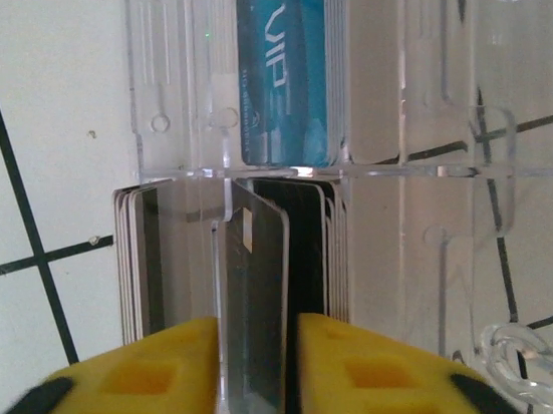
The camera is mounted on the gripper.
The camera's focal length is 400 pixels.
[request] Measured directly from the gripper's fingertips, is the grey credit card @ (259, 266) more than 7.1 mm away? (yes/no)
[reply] Yes
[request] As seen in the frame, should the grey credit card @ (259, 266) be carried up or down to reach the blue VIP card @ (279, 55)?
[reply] Up
